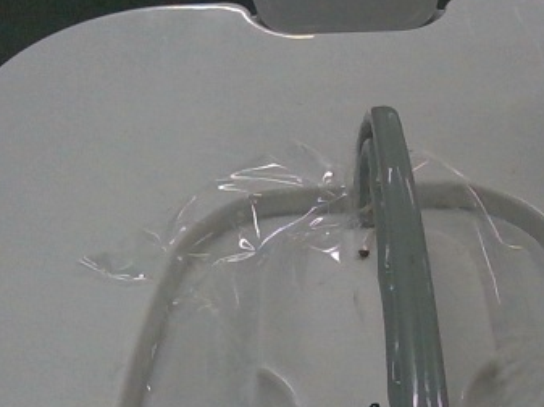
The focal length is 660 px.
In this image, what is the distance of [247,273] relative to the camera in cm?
14.9

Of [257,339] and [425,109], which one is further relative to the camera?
[425,109]

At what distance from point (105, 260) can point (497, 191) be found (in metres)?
0.097

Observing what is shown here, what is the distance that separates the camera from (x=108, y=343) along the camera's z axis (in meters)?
0.139

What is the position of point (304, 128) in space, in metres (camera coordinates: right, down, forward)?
(0.009, -0.020, 0.183)

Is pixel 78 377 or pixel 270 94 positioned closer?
pixel 78 377

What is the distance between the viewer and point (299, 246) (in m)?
0.152

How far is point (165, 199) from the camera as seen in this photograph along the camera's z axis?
168mm

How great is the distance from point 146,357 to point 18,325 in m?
0.031

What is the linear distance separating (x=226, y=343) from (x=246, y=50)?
0.106 meters

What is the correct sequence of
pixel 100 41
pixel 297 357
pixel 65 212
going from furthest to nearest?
pixel 100 41 → pixel 65 212 → pixel 297 357

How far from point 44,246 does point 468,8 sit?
0.151 metres

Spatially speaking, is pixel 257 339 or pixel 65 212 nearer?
pixel 257 339

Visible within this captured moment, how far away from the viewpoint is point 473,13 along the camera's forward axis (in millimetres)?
215

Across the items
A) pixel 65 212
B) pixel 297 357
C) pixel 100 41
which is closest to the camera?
pixel 297 357

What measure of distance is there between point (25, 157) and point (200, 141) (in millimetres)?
47

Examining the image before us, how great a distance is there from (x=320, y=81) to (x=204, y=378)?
0.331 feet

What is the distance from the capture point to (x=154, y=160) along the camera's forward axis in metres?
0.179

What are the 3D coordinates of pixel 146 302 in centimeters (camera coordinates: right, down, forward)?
(-2.8, 2.2, 14.6)

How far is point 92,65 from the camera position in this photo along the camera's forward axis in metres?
0.212

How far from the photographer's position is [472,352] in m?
0.127

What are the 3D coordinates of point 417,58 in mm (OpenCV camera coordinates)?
(44, -44, 200)

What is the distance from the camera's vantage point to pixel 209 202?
0.543 ft
